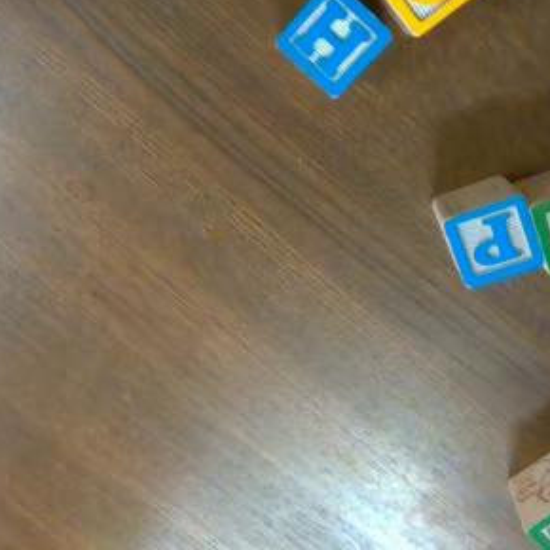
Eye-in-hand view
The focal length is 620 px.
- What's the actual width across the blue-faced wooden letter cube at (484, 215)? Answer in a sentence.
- The width across the blue-faced wooden letter cube at (484, 215) works out to 1.2 inches.
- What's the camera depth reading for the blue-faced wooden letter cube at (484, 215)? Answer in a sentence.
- From where the picture was taken, the blue-faced wooden letter cube at (484, 215) is about 8.8 inches away.
